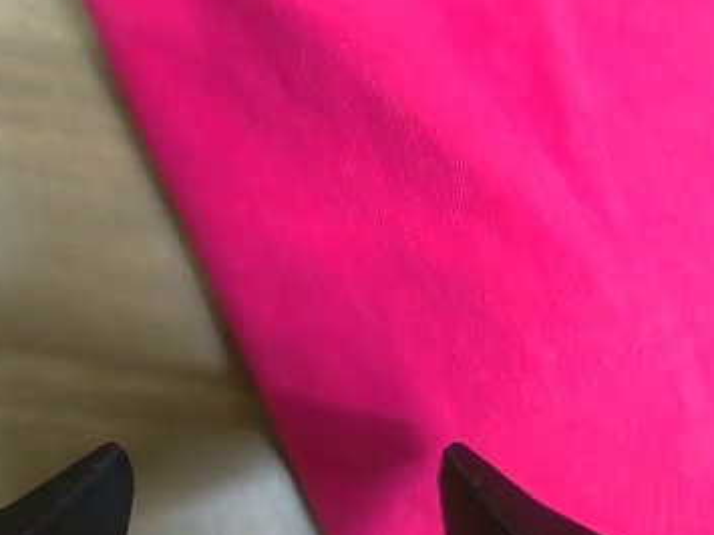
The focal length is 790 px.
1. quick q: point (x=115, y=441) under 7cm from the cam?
no
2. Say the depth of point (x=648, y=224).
approx. 18.0cm
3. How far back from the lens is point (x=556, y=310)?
approx. 17.0cm
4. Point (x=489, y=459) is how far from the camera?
approx. 17.2cm
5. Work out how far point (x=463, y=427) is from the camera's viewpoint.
approx. 16.8cm
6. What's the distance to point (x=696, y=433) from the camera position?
approx. 19.1cm
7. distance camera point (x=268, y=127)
approx. 14.7cm
